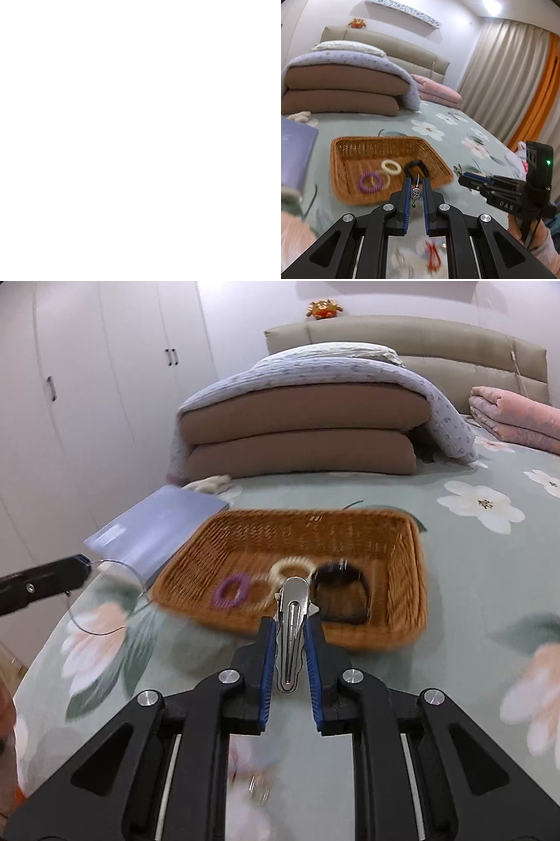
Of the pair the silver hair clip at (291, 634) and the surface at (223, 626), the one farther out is the surface at (223, 626).
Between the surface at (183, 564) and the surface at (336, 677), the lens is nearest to the surface at (336, 677).
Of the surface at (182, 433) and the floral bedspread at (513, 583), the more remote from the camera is the surface at (182, 433).
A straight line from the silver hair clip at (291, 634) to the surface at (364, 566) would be 22.9 centimeters long.
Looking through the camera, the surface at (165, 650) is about 29.1 centimeters away.
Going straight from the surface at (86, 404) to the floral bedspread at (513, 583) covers 154.3 centimeters.
